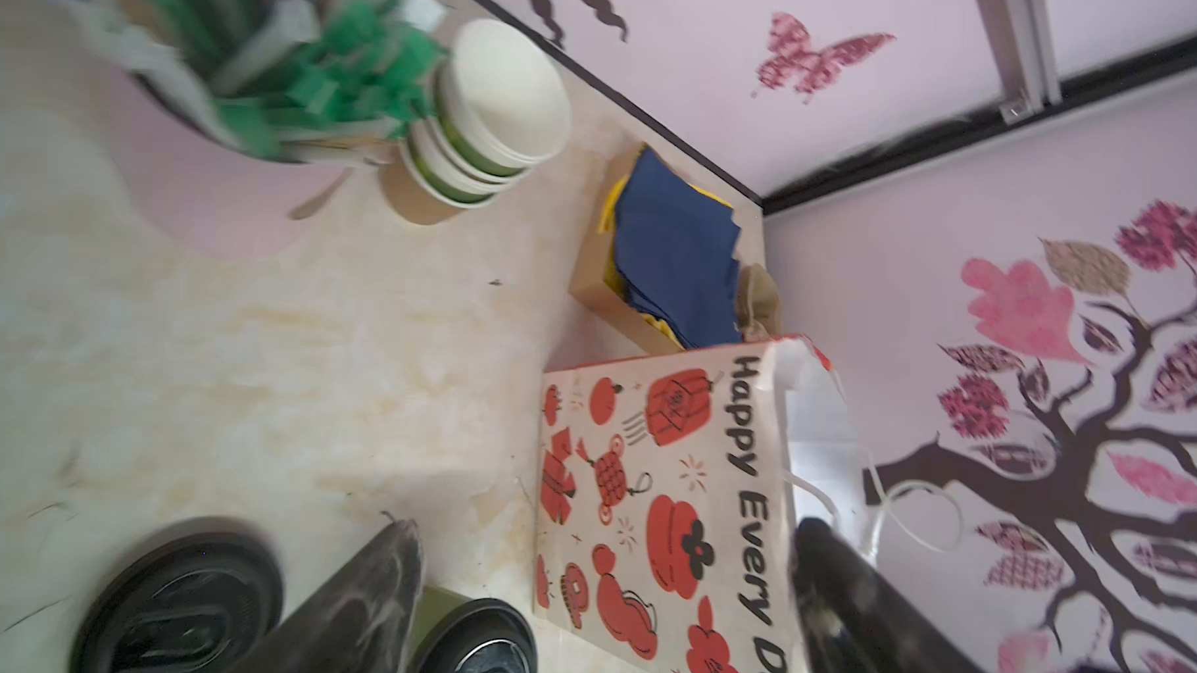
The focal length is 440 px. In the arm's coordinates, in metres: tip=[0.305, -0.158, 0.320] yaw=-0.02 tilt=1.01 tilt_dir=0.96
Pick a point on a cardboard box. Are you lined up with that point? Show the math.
Cardboard box: pixel (596, 287)
Going straight down, the gripper lands at: (306, 484)
Gap right in the image ≈ 0.227 m
Gap up in the image ≈ 0.178 m
Image right, in the arm's axes = (cos(yaw), sin(yaw)) = (cos(-0.02), sin(-0.02)) = (1.000, -0.020)
Image up, in the arm's axes = (-sin(yaw), cos(yaw)) = (0.020, 1.000)
Move = gap right · image right + gap up · image up = 0.227 · (1.000, -0.020) + 0.178 · (0.020, 1.000) = (0.231, 0.173) m
Goal = tip + move = (0.305, -0.158) + (0.231, 0.173) = (0.536, 0.015) m
Length of the move = √(0.231² + 0.173²) = 0.289 m
Lined up (within 0.02 m)? 0.289 ≥ 0.02, so no
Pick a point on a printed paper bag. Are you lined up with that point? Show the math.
Printed paper bag: pixel (667, 511)
Going straight down, the gripper lands at: (306, 484)
Gap right in the image ≈ 0.177 m
Gap up in the image ≈ -0.015 m
Image right, in the arm's axes = (cos(yaw), sin(yaw)) = (cos(-0.02), sin(-0.02)) = (1.000, -0.020)
Image up, in the arm's axes = (-sin(yaw), cos(yaw)) = (0.020, 1.000)
Move = gap right · image right + gap up · image up = 0.177 · (1.000, -0.020) + (-0.015) · (0.020, 1.000) = (0.177, -0.019) m
Goal = tip + move = (0.305, -0.158) + (0.177, -0.019) = (0.482, -0.177) m
Length of the move = √(0.177² + (-0.019)²) = 0.178 m
Lined up (within 0.02 m)? 0.178 ≥ 0.02, so no
